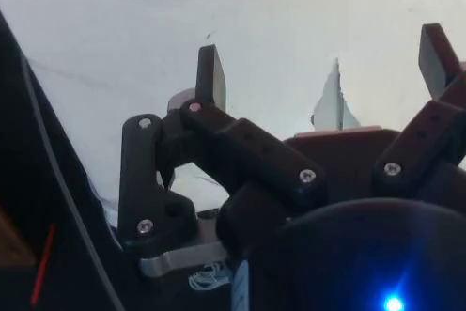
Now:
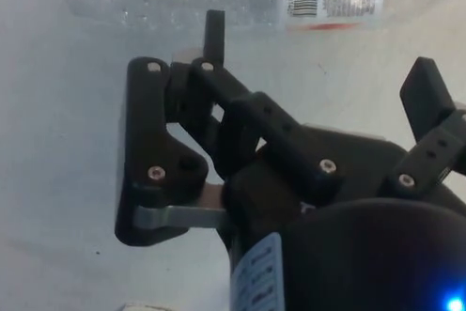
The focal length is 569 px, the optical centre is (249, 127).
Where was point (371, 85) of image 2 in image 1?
[303, 17]
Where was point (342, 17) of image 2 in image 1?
out of view
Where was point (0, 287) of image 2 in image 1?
[95, 169]
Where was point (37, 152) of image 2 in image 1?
[112, 76]
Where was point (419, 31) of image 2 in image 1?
out of view
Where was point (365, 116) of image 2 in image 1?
[303, 37]
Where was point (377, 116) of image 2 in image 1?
[311, 36]
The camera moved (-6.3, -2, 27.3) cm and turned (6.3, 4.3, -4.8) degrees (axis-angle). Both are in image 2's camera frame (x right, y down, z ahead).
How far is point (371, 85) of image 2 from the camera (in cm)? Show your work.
Match in image 1: (303, 17)
Lens distortion: small
Without the rotation = (303, 17) rotated by (-6.3, -4.3, 4.8) degrees = (266, 84)
Disparity in x = 266 - 371 = -105 px
Pixels from centre = 266 - 249 = 17 px
Depth = (focal length × move right - pixels from centre × move ahead) / disparity = (569 × (-6.3) - 17 × 27.3) / (-105) = (-3584.7 - 464.1) / (-105) = -4048.8 / (-105) = 38.6 cm
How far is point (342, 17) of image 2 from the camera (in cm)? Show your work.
Match in image 1: out of view, so can't triangulate
Depth by eye ≈ 27.6 cm
